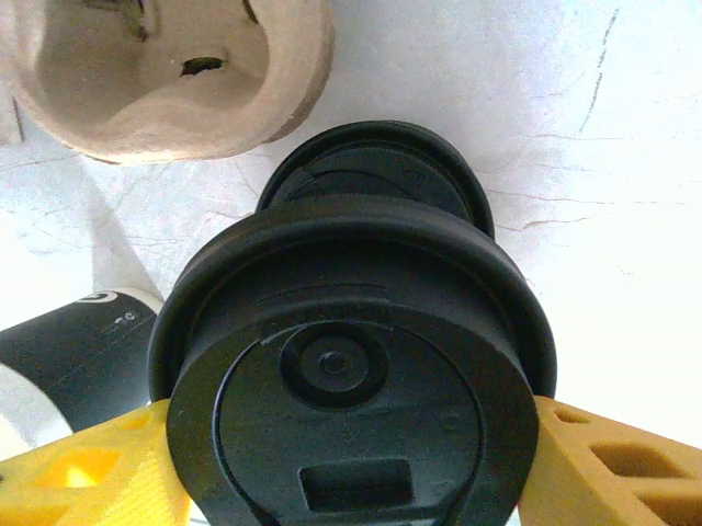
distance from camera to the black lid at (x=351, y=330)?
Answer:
Around 7.0 cm
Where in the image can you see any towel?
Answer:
No towel in view
